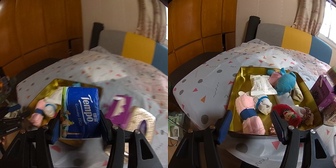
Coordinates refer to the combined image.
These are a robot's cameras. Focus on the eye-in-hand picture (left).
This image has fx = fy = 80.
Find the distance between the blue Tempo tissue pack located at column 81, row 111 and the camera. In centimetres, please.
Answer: 9.5 centimetres.
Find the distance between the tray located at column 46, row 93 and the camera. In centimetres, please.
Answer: 39.0 centimetres.
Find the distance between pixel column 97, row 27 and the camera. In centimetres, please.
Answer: 97.0 centimetres.
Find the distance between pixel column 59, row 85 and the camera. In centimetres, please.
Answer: 45.5 centimetres.
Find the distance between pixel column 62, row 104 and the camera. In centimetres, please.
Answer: 9.8 centimetres.
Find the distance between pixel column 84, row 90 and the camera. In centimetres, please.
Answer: 11.1 centimetres.
